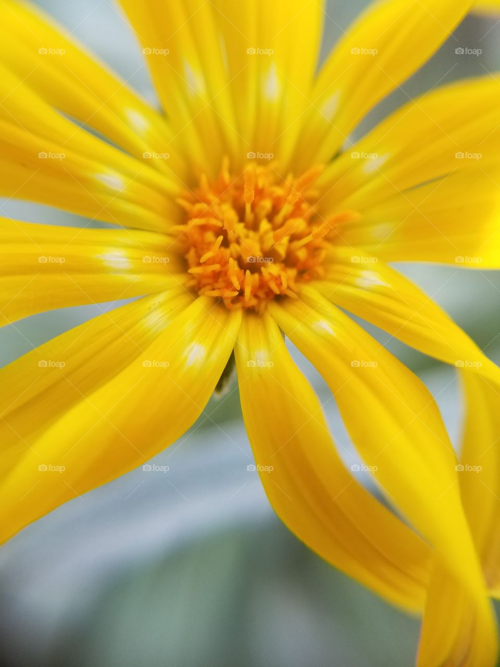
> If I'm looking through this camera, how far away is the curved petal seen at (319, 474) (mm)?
~78 mm
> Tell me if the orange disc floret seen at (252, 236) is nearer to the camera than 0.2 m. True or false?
true
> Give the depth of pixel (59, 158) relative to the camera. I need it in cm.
~8.1 cm
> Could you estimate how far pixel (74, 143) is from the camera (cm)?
~8.2 cm
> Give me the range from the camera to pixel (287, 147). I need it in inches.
~3.5 in
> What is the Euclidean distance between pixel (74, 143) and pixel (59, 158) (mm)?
~2 mm
